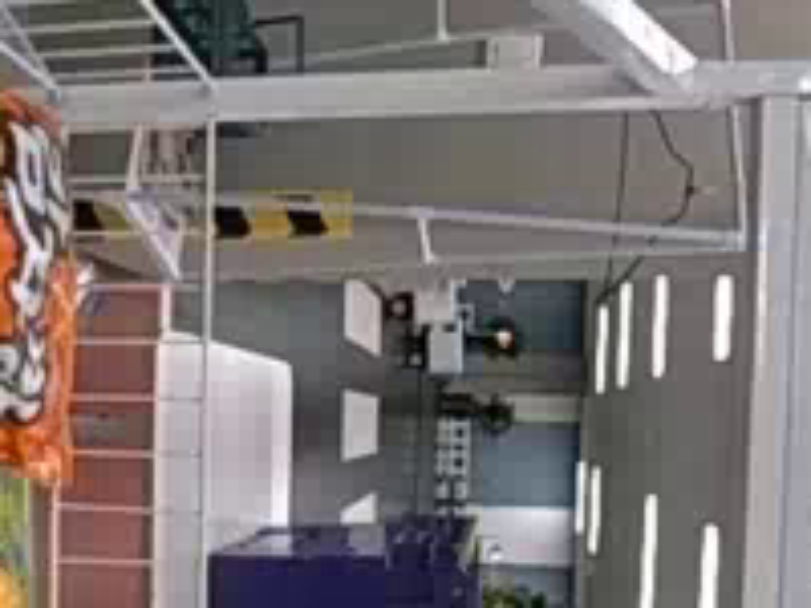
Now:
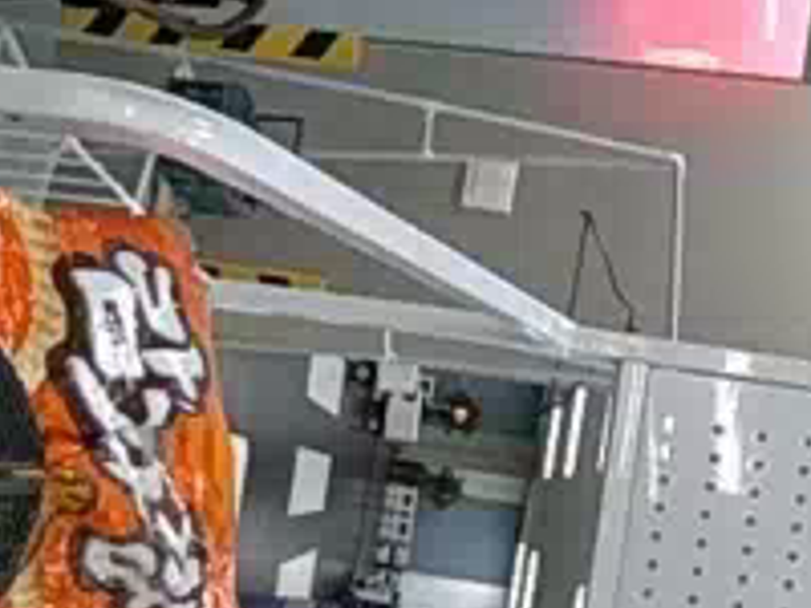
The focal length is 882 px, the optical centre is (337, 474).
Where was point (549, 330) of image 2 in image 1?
[668, 69]
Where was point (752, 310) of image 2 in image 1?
out of view
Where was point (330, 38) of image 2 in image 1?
out of view
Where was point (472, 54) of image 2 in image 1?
out of view
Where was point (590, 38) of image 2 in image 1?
out of view
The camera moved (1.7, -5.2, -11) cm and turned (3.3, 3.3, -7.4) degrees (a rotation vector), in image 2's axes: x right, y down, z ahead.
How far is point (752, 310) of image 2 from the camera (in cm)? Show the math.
Same point in image 1: out of view, so can't triangulate
Depth by eye ≈ 205.1 cm
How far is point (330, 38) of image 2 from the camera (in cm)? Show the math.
Same point in image 1: out of view, so can't triangulate
Depth by eye ≈ 222.6 cm
